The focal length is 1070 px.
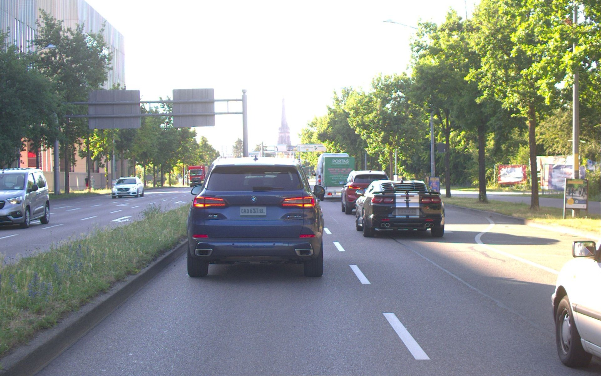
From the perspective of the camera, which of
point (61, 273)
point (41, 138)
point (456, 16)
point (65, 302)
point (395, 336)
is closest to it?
point (395, 336)

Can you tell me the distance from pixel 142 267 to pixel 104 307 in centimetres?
364

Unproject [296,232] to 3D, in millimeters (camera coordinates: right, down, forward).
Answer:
(-20, 637, 14310)

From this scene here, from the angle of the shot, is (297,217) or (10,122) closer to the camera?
(297,217)

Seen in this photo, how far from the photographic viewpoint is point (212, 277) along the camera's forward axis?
15.2m

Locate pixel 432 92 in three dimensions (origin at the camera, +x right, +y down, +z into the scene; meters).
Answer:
(6.03, -4.09, 48.17)

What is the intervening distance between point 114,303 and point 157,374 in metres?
3.46

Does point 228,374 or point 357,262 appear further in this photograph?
point 357,262

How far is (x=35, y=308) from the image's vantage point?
10128 mm

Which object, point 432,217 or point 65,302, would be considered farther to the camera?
point 432,217

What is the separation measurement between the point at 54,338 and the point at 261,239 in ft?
18.4

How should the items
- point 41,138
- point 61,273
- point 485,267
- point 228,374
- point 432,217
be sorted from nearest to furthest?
point 228,374 < point 61,273 < point 485,267 < point 432,217 < point 41,138

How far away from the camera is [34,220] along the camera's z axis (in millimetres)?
31874

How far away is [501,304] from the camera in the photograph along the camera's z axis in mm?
12729

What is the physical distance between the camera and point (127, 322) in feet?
36.3

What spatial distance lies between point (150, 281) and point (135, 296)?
1411mm

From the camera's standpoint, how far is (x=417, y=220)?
23.9 meters

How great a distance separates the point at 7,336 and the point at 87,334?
168cm

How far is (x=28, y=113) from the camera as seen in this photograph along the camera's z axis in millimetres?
64496

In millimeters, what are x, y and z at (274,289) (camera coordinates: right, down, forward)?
(-322, 1386, 14272)

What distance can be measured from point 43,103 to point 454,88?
28.6m

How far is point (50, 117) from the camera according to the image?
66.0 metres

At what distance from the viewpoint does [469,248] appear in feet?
70.6
